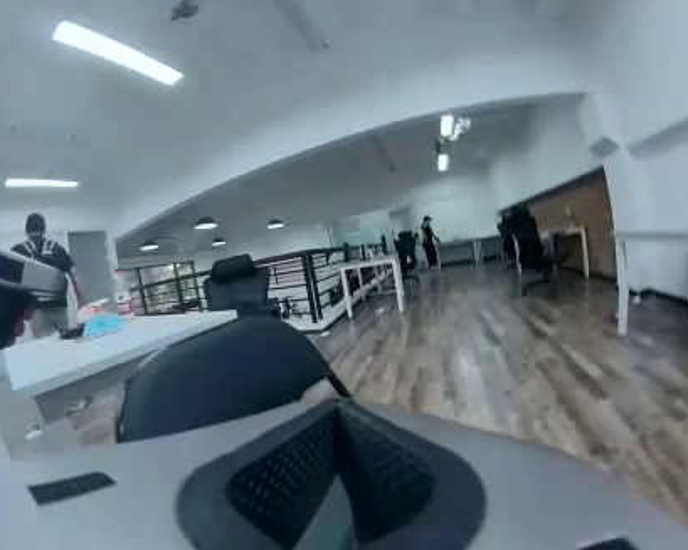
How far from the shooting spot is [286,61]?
8.818 feet

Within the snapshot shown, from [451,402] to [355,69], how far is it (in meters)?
3.378

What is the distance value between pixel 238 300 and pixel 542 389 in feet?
6.684

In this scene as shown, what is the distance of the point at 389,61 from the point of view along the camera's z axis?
2384mm

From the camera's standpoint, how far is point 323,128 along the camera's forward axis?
2760mm

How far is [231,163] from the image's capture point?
3.239 m

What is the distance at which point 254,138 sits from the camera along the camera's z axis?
3063mm

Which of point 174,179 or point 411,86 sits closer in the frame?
point 411,86

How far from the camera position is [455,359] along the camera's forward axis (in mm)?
1774

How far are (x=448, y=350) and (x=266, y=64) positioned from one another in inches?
156.76

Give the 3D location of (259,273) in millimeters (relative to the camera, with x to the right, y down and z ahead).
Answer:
(-642, -13, 1886)

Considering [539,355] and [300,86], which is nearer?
[539,355]

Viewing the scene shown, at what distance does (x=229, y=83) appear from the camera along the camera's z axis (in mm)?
2927

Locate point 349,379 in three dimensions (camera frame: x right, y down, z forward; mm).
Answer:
(40, 765, 1787)

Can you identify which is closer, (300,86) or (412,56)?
(412,56)

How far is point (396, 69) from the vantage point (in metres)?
2.383

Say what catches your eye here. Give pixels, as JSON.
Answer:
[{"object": "backrest", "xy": [222, 370]}]

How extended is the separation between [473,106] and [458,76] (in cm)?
38.1
